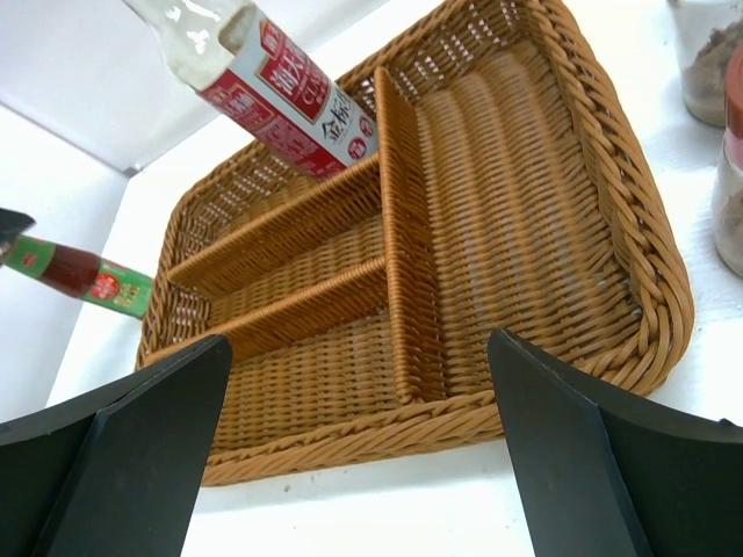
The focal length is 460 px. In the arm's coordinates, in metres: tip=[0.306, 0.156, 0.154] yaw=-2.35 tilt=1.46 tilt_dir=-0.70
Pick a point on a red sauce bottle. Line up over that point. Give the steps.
Red sauce bottle: pixel (76, 277)
Where the gripper would land: (466, 396)
Error right in the picture ≈ -0.403 m
Error up in the picture ≈ 0.198 m
Picture right, in the arm's axes = (cos(yaw), sin(yaw)) = (cos(-2.35), sin(-2.35)) = (-0.703, -0.711)
Picture up, in the arm's axes = (-sin(yaw), cos(yaw)) = (0.711, -0.703)
Move = error right * picture right + error up * picture up = -0.403 * (-0.703, -0.711) + 0.198 * (0.711, -0.703) = (0.424, 0.147) m
Goal = tip + move = (0.306, 0.156) + (0.424, 0.147) = (0.730, 0.303) m
Distance to move = sqrt(0.424^2 + 0.147^2) = 0.449 m
Already lined up (within 0.02 m)? 0.449 >= 0.02, so no
